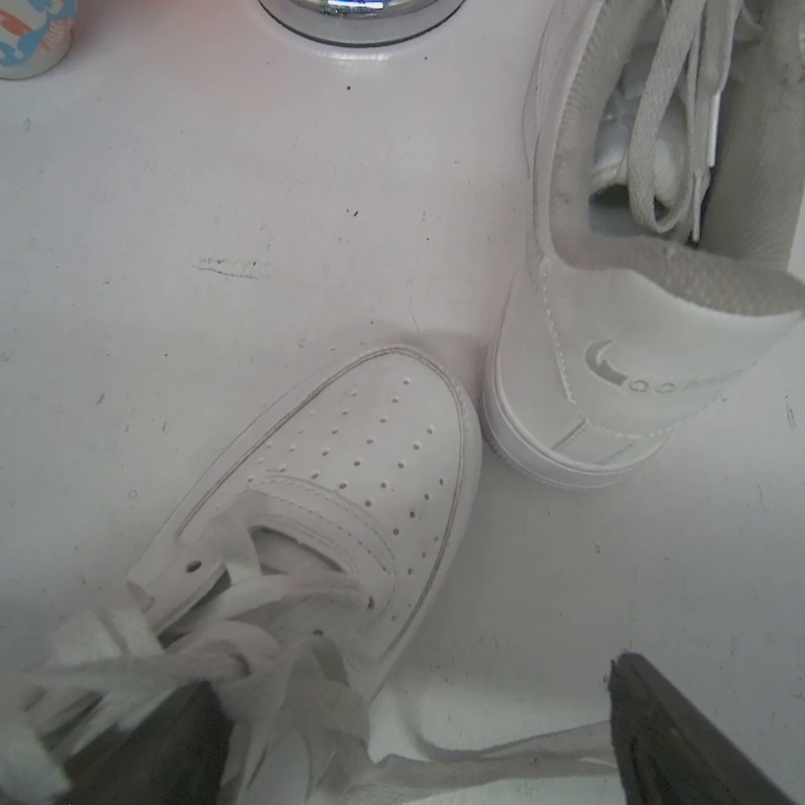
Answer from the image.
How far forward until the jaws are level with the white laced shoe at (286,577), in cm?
2.5 cm

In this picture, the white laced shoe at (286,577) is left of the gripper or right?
left

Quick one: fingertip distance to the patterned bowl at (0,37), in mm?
356 mm

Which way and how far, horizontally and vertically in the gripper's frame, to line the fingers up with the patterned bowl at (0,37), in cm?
21.4 cm left / 15.0 cm up

